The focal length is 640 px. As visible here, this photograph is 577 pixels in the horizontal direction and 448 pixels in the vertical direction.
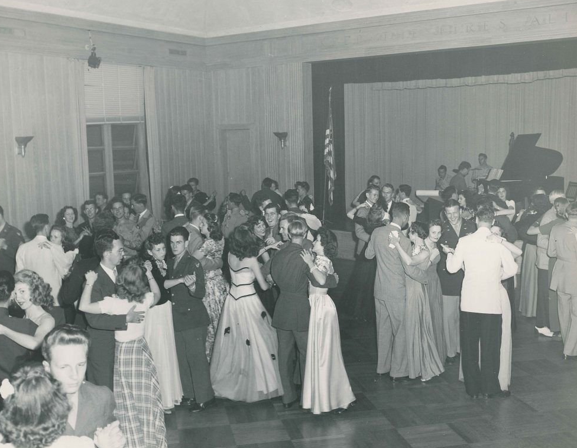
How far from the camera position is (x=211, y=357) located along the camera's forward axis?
18.9ft

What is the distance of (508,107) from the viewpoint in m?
13.6

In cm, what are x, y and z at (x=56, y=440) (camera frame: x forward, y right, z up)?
(230, -84, -78)

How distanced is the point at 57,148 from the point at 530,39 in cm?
732

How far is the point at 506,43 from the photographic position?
31.5 feet

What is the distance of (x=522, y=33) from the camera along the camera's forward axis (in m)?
9.39

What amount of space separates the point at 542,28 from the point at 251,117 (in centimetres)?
550

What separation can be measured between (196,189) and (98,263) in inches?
256

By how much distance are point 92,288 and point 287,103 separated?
823cm

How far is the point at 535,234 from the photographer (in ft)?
22.5

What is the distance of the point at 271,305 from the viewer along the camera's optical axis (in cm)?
711

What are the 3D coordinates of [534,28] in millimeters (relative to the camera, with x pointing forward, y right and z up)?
(9293, 3590, 2858)

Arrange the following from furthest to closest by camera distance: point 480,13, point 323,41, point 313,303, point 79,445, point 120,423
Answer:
point 323,41, point 480,13, point 313,303, point 120,423, point 79,445

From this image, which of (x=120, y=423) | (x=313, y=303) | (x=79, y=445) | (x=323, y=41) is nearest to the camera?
(x=79, y=445)

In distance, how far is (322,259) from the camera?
511 cm

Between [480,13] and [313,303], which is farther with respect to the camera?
[480,13]

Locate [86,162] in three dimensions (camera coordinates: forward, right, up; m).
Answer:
(10.30, -3.28, 1.00)

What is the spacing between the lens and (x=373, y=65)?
1219 centimetres

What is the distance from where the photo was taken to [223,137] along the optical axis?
12.8 m

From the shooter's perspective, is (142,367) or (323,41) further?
(323,41)

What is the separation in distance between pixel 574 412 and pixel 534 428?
494 millimetres

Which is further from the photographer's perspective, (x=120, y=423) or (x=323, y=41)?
(x=323, y=41)

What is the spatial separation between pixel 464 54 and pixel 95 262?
9.13 meters
